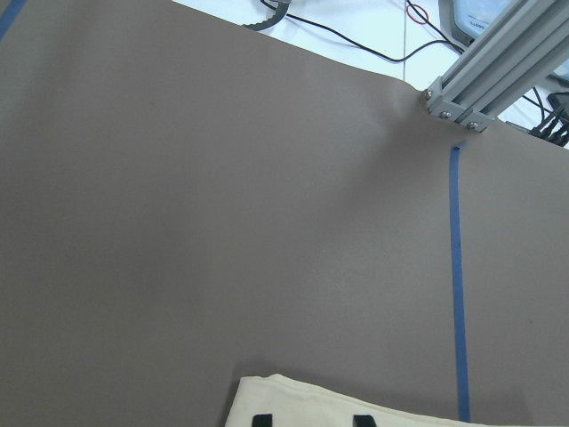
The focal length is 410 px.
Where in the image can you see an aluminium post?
[498, 63]

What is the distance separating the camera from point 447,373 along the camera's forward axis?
0.31 meters

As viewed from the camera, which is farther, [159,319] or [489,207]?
[489,207]

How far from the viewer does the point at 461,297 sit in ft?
1.11

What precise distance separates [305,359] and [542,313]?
0.737 feet

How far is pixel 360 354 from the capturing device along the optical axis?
0.29m

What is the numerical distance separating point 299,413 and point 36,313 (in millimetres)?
171

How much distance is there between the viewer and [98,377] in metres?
0.24

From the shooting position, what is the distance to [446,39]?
2.165ft

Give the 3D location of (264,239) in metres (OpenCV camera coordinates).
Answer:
(-0.015, 0.018, 0.307)

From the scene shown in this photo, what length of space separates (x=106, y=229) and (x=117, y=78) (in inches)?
5.00

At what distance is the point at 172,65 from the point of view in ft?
1.13

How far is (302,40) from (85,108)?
344 mm

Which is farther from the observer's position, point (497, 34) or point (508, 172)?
point (508, 172)

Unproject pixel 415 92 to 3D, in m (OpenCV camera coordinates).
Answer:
(0.133, -0.126, 0.422)

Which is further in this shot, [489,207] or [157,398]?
[489,207]

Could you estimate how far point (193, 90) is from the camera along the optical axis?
0.34 metres

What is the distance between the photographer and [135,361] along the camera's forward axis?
0.25 meters
